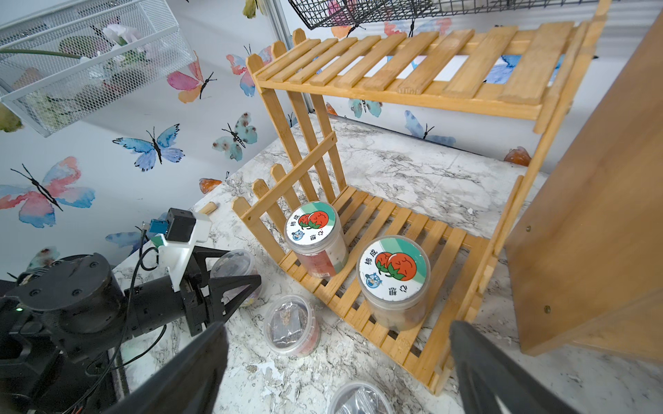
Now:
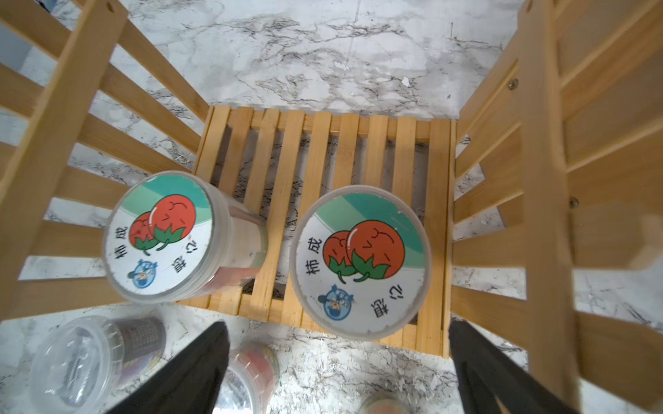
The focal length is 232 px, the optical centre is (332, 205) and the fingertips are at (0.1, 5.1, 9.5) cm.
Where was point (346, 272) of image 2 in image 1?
[383, 270]
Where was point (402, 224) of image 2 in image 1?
[419, 260]
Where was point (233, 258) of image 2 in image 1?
[331, 251]
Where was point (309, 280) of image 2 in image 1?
[364, 266]
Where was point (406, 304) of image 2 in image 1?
[406, 295]
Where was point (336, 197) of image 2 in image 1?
[392, 237]
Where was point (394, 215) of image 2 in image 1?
[417, 256]
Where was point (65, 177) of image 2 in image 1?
[288, 190]
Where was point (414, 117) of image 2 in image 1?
[466, 231]
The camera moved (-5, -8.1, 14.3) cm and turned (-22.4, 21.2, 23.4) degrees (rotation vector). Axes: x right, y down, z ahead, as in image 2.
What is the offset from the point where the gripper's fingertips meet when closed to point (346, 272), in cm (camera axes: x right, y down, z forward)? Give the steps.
Match in image 1: (383, 270)
Lens distortion: small
With the camera's turn undone = (383, 270) rotated by (22.4, -21.2, -23.4) degrees = (300, 171)
Parallax in y = 171 - 272 = -101 px
Pixels from centre = 171 - 205 = -34 px
Depth = (focal length * move down - pixels from centre * move ahead) / parallax = (232 * (-8.1) - (-34) * 14.3) / (-101) = (-1879.2 - (-486.2)) / (-101) = -1393 / (-101) = 13.8 cm
Right of the camera ≈ 0.8 cm
Down from the camera ≈ 3.7 cm
Offset = (right, down, depth) - fingertips = (0.8, 3.7, 13.8) - (0.1, 5.1, 9.5) = (0.7, -1.4, 4.3) cm
Between the fingers? no
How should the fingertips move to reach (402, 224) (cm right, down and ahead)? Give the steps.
Match in image 1: (419, 260)
Lens distortion: small
With the camera's turn undone = (419, 260) rotated by (22.4, -21.2, -23.4) degrees = (326, 149)
Parallax in x = 326 - 402 = -76 px
Pixels from centre = 326 - 332 = -6 px
Depth = (focal length * move right - pixels from centre * move ahead) / parallax = (232 * (-5) - (-6) * 14.3) / (-76) = (-1160 - (-85.8)) / (-76) = -1074.2 / (-76) = 14.1 cm
Right of the camera ≈ 4.2 cm
Down from the camera ≈ 1.0 cm
Offset = (right, down, depth) - fingertips = (4.2, 1.0, 14.1) - (0.1, 5.1, 9.5) = (4.1, -4.1, 4.6) cm
Between the fingers? no
